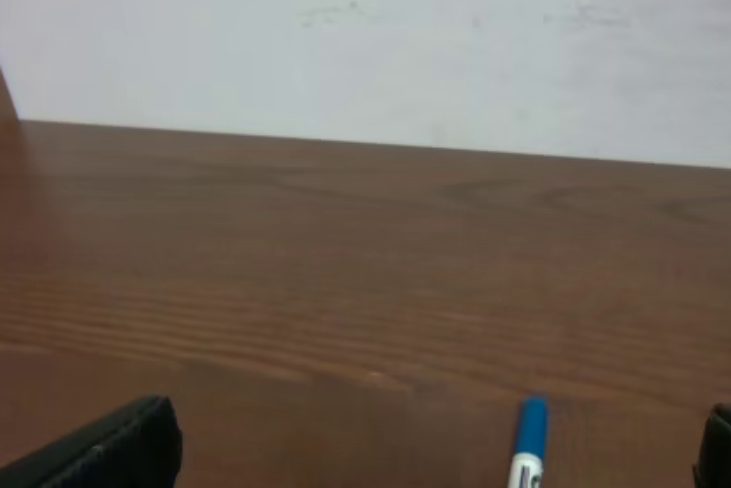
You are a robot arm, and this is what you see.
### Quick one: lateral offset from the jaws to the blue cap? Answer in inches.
right 2.1

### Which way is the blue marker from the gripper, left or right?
right

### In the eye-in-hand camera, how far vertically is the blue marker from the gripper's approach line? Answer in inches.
down 5.8

